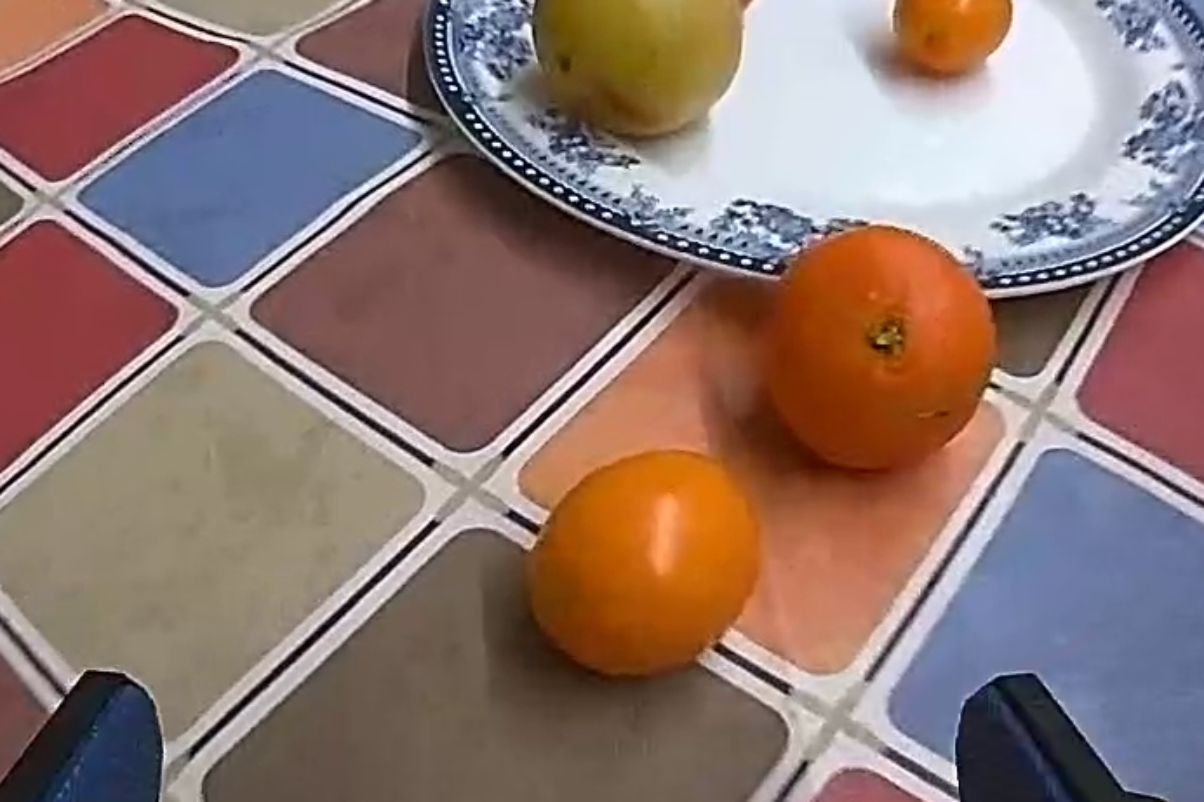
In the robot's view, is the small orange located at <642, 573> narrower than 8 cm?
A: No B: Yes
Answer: B
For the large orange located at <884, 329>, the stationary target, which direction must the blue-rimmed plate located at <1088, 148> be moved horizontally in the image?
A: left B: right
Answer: A
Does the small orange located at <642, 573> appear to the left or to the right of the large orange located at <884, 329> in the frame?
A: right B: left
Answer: B
